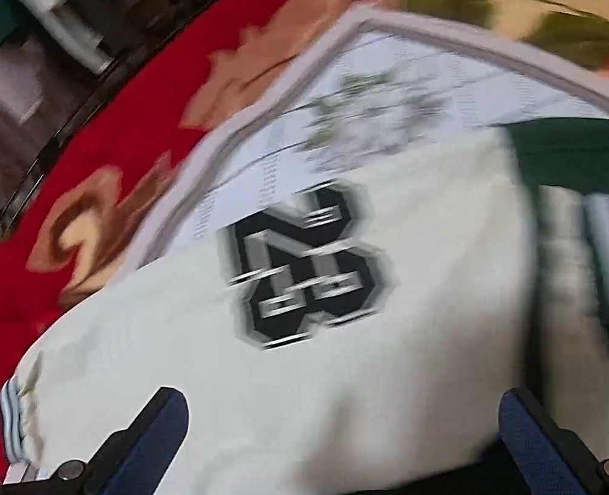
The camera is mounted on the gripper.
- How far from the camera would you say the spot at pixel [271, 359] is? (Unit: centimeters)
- Roughly 23.0cm.
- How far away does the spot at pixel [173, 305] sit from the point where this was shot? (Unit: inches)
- Roughly 10.7in.
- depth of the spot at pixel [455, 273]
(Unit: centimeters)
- Roughly 21.3cm.
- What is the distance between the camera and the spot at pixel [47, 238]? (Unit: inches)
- Roughly 14.2in.
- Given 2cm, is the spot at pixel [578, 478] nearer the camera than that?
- No.
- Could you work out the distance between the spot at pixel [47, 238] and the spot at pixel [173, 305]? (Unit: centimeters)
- Roughly 23.1cm.
